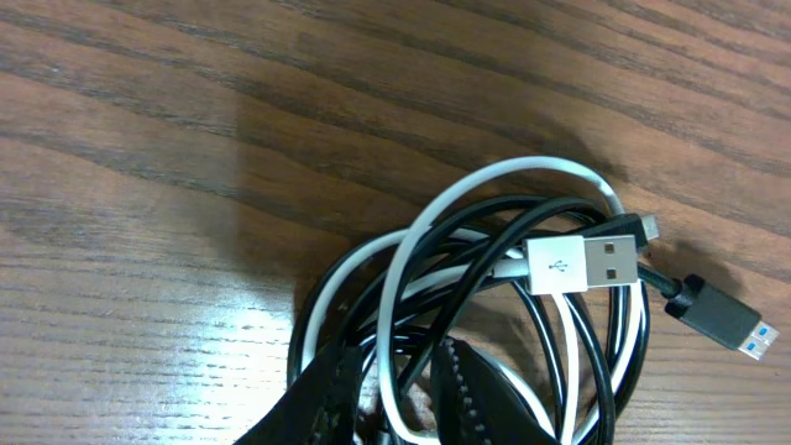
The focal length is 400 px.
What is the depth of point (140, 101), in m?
0.096
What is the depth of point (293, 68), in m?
0.101
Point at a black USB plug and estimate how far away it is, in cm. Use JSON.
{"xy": [710, 310], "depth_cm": 12.5}
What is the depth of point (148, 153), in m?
0.099
